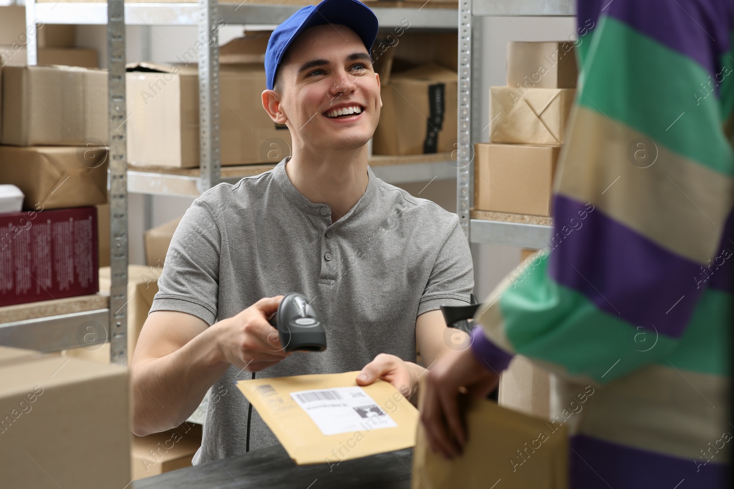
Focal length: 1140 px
- distance between the yellow padded envelope at (332, 415) and the particle board shelf at (236, 173): 1.24 m
- depth of the yellow padded envelope at (332, 415): 1.52 m
- the particle board shelf at (236, 173) vs point (647, 122) closest: point (647, 122)
- range to point (339, 259): 1.96 m
- distance from camera to point (179, 126): 2.62 m
- point (305, 118) depth: 2.00 m
